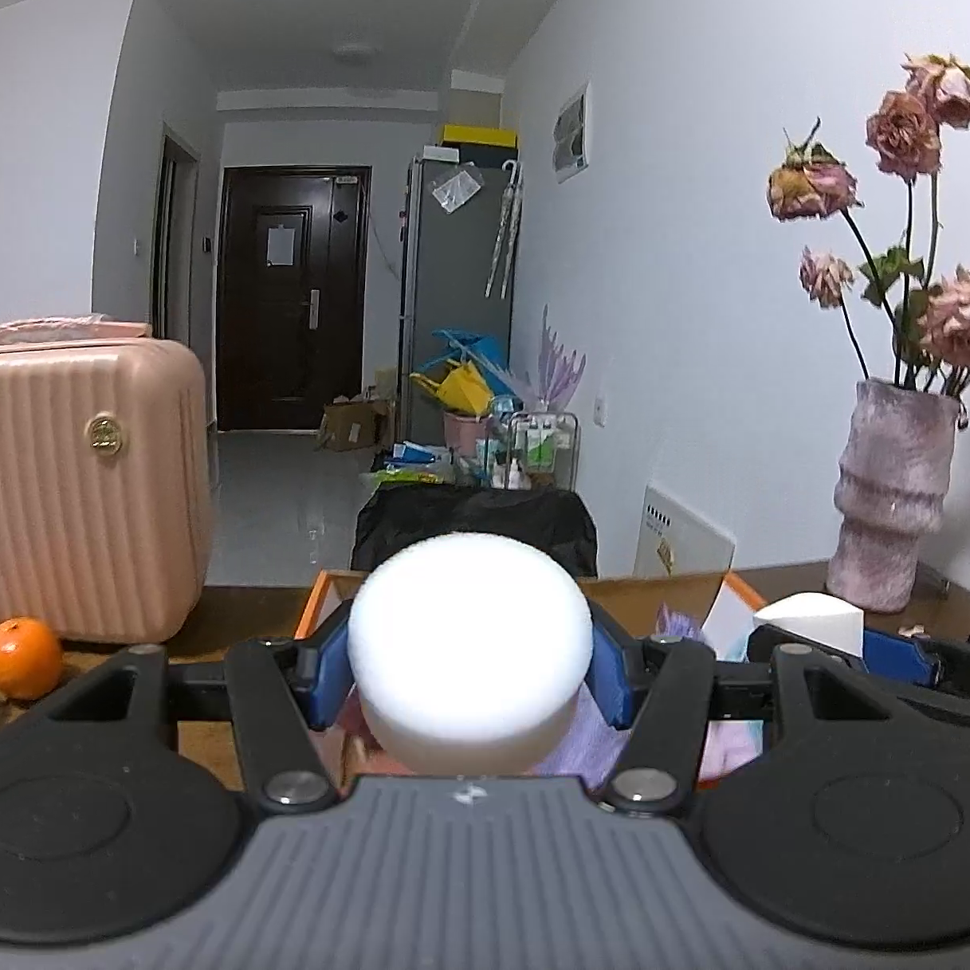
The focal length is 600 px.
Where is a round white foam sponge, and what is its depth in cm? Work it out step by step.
Position in the image: (469, 633)
Edge pixels: (349, 654), (591, 654)
Span in the image = 591 - 349 = 242 px
Physical span ~ 5.1 cm
Depth = focal length * physical span / span in the image = 600 * 5.1 / 242 = 12.6 cm
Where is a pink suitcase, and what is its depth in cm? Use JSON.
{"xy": [44, 482], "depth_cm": 35.1}
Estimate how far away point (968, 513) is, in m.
0.586
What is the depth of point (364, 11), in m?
2.554
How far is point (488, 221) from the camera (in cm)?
285.9
